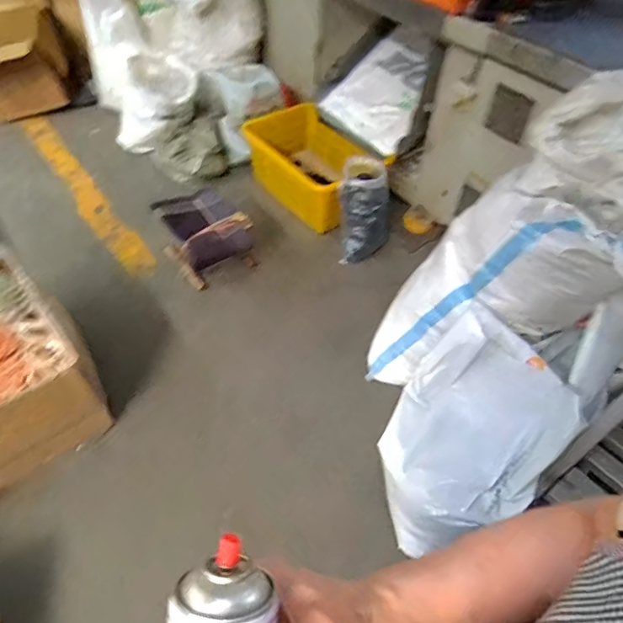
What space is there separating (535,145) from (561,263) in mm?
311

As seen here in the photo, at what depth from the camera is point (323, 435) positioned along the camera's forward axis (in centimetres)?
145.8

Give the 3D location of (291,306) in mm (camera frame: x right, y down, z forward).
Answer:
(-72, -17, 1715)

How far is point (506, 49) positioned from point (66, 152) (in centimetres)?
173.5

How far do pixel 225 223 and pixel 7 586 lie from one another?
119.3 centimetres

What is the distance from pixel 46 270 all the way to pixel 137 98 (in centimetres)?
84.0

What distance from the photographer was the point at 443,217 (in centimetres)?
187.3

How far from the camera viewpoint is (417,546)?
1186mm

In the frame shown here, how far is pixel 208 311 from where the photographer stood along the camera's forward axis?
1703 millimetres

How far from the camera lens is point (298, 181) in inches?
72.75

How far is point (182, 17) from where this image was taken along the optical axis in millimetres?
2172

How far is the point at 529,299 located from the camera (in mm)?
1166

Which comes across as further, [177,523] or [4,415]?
[177,523]

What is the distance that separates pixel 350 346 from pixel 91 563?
0.974 m

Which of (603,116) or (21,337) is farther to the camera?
(21,337)

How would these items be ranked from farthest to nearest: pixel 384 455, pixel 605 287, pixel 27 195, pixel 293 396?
1. pixel 27 195
2. pixel 293 396
3. pixel 384 455
4. pixel 605 287

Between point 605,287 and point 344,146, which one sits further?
point 344,146

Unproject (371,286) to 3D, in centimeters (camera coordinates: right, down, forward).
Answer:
(22.6, -9.3, 178.1)

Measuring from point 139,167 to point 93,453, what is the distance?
5.281 ft

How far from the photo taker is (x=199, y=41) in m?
2.212

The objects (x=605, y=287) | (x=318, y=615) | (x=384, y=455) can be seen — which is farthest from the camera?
(x=384, y=455)

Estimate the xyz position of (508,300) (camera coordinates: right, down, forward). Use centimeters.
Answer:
(50.2, -2.9, 120.5)

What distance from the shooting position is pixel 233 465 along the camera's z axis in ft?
4.512
